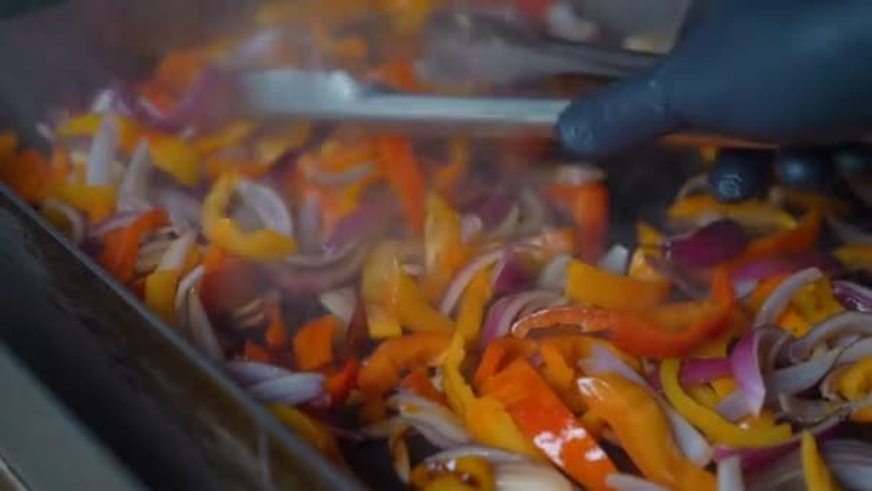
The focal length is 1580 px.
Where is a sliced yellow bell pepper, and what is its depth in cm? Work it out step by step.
Position in the image: (713, 418)
Endpoints: (660, 381), (772, 445)
Size in the image = sqrt((772 - 660)**2 + (445 - 381)**2) = 129 px
True size ~ 4.4 cm
Depth = focal length * true size / size in the image = 1580 * 4.4 / 129 = 53.9 cm
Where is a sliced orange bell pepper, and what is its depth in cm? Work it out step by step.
Position in the image: (647, 323)
Endpoints: (512, 329), (727, 318)
Size in the image = sqrt((727 - 512)**2 + (329 - 318)**2) = 215 px
True size ~ 7.6 cm
Depth = focal length * true size / size in the image = 1580 * 7.6 / 215 = 55.9 cm
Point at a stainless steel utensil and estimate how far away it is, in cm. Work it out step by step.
Position in the image: (413, 108)
Endpoints: (241, 91), (757, 147)
Size in the image = sqrt((757 - 241)**2 + (147 - 91)**2) = 519 px
True size ~ 20.0 cm
Depth = focal length * true size / size in the image = 1580 * 20.0 / 519 = 60.9 cm
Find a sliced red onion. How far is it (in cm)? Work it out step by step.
Position in the image: (671, 415)
Endpoints: (593, 351), (710, 457)
Size in the image = sqrt((710 - 593)**2 + (457 - 351)**2) = 158 px
True size ~ 5.4 cm
Depth = focal length * true size / size in the image = 1580 * 5.4 / 158 = 54.0 cm
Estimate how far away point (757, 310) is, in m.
0.583
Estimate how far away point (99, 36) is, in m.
0.706
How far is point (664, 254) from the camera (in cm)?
61.3
